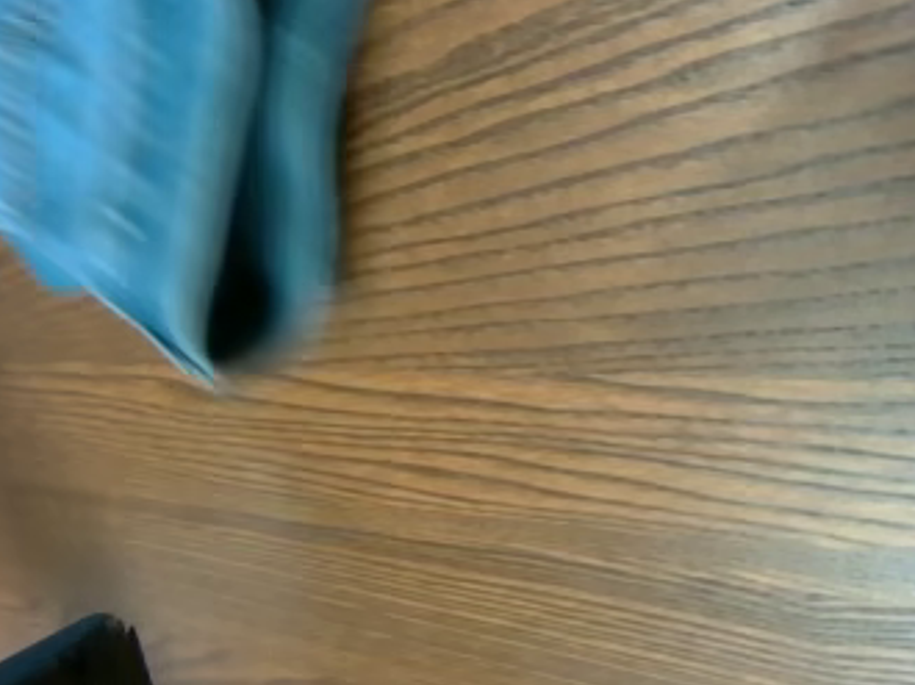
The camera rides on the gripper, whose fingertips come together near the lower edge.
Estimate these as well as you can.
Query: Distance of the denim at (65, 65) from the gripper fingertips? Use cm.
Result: It's 26 cm.
